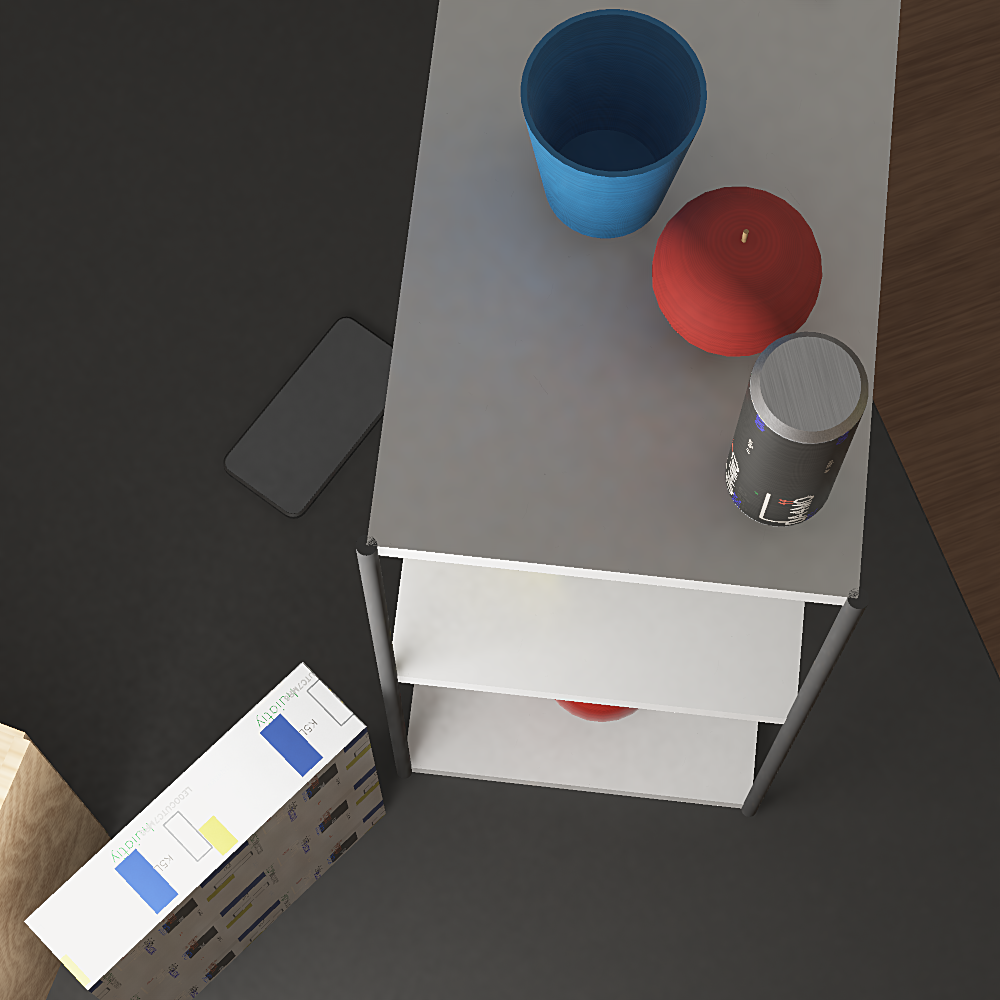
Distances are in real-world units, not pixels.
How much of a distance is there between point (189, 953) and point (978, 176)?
1582mm

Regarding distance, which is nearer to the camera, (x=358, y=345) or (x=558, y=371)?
(x=558, y=371)

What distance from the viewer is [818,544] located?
1230 mm

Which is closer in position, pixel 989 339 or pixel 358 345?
pixel 358 345

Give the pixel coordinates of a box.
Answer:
(219, 850)

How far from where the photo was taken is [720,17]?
1318mm

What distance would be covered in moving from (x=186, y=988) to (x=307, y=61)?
713 mm

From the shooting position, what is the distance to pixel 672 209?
1.285 m

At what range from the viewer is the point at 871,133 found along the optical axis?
129.8 cm

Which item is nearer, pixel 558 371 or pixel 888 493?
pixel 558 371

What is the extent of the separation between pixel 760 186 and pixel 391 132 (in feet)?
2.172

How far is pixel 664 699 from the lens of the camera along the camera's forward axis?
58.28 inches

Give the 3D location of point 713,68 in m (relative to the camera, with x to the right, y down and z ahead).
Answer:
(0.112, -0.226, 1.309)

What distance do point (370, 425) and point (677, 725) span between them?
313 mm

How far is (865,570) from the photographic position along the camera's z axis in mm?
1799

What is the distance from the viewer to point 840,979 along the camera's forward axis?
1.710 m

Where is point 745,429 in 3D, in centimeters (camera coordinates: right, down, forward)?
(11.3, -3.2, 114.8)

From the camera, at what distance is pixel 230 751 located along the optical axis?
147.2cm

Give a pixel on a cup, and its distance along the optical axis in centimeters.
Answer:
[611,117], 128.3 centimeters
